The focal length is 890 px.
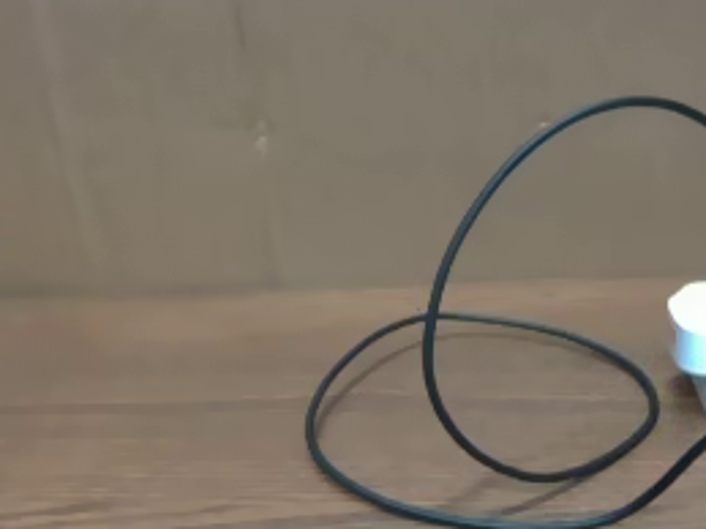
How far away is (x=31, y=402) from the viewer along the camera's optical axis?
54.0cm

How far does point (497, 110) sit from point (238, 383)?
24.7 centimetres

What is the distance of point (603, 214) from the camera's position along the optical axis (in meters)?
0.610

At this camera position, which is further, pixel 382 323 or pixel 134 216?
pixel 134 216

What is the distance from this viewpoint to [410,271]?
0.646 metres

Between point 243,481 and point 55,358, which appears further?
point 55,358

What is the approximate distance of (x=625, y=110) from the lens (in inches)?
22.88

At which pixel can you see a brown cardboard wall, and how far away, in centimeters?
[317,47], 59.3 centimeters

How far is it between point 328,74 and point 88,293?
0.846 feet

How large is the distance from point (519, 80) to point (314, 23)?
5.45 inches

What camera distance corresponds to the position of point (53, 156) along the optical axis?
2.130ft

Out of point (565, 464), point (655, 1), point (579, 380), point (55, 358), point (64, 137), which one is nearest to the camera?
point (565, 464)

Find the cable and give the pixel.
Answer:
(432, 350)

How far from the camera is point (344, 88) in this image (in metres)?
0.601

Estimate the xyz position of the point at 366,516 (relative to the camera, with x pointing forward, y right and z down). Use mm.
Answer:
(403, 6, 117)

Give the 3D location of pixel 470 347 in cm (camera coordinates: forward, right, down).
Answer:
(54.8, 7.3, 5.2)

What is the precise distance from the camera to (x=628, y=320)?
0.560 m

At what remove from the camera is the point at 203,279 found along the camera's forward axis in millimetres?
671

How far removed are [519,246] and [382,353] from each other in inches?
5.52
